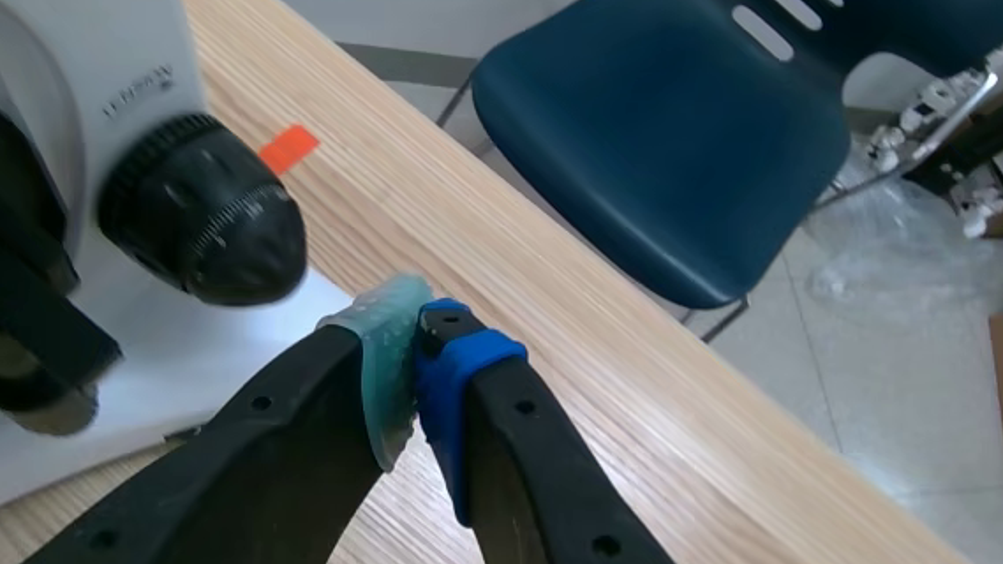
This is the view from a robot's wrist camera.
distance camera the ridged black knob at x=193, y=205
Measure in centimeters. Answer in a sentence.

The z-distance from the camera to the ridged black knob at x=193, y=205 is 21.1 cm.

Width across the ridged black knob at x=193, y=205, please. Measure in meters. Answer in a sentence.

A gripper closing on the ridged black knob at x=193, y=205 needs an opening of about 0.065 m.

